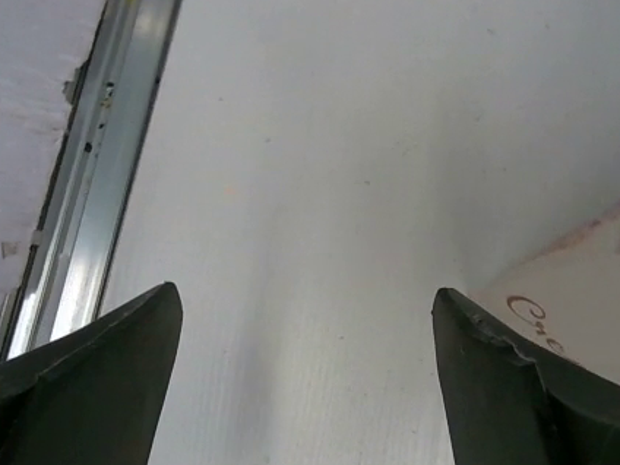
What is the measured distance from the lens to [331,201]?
1.137 ft

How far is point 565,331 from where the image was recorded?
0.944 feet

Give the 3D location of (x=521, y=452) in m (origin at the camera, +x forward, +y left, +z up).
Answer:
(0.081, -0.030, -0.032)

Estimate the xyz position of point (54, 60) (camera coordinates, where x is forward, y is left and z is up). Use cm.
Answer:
(33.5, 14.7, 9.9)

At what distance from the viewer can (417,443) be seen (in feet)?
1.065

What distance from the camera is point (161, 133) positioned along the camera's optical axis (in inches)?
13.34

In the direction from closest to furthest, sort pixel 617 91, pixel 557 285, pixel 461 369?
pixel 461 369 → pixel 557 285 → pixel 617 91

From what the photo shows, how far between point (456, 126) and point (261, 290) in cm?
16.6

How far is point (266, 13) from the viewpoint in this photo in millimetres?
366

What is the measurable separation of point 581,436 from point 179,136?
308mm

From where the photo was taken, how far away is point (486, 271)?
1.159ft

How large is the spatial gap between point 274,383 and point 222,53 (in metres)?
0.201

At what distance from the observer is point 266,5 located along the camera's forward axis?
0.367 meters

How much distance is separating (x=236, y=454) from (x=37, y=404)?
24.8 cm

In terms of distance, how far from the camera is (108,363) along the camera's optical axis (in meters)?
0.103

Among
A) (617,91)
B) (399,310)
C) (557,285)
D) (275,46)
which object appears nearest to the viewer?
(557,285)

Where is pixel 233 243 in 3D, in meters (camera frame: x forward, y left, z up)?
(0.332, 0.044, -0.006)

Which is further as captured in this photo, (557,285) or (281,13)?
(281,13)

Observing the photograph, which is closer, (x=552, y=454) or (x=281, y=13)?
(x=552, y=454)

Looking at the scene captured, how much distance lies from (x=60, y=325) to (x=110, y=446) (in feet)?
0.746

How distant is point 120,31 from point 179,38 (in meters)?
0.036

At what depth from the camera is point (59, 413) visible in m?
0.085

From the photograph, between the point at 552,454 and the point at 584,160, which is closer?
the point at 552,454
